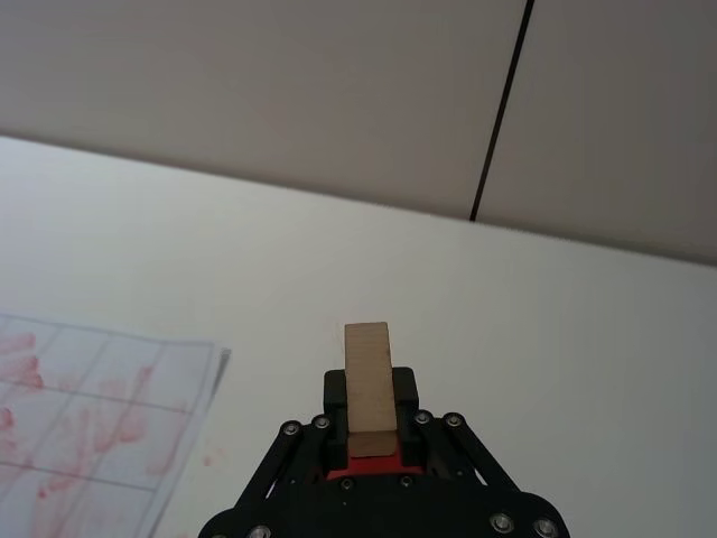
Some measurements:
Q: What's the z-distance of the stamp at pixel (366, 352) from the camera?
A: Approx. 16.6 cm
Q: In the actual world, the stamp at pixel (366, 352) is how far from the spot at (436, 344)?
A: Approx. 13.0 cm
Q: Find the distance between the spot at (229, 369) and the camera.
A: Approx. 26.3 cm
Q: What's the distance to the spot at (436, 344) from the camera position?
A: Approx. 28.6 cm
